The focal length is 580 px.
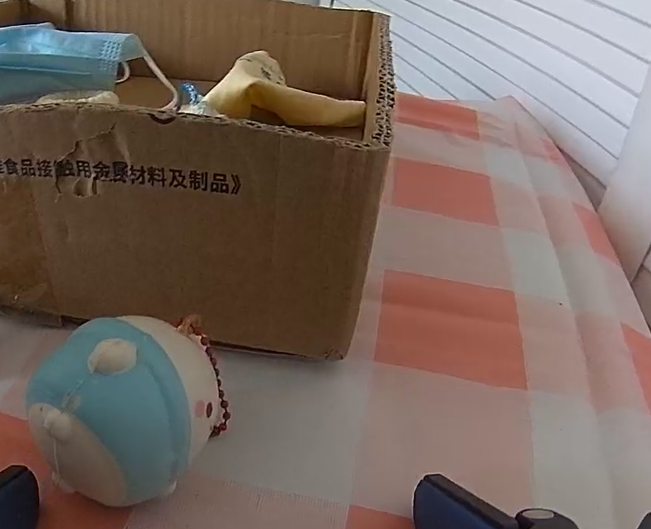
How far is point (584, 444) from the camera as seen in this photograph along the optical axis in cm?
17.5

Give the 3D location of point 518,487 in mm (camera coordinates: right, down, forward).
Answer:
(59, 63, 158)

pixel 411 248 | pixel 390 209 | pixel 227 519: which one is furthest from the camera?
pixel 390 209

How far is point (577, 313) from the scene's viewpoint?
23.5 centimetres

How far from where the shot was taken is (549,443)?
0.174 metres

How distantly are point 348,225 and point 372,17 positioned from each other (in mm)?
248

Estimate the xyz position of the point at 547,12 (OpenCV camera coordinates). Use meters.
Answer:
(0.192, -0.213, 0.435)

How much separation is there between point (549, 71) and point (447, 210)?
0.244 m

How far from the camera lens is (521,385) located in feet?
0.635

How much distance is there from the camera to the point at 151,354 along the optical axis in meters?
0.124

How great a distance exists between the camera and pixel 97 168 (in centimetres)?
15.0

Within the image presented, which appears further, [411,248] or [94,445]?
[411,248]

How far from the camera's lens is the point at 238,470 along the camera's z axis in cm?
15.2

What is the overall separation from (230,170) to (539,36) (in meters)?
0.407

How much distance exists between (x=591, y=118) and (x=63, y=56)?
0.361 m

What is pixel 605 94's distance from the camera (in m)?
0.386

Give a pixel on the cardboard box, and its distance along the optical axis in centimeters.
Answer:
[92, 212], 15.7 centimeters

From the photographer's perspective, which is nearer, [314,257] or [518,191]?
[314,257]
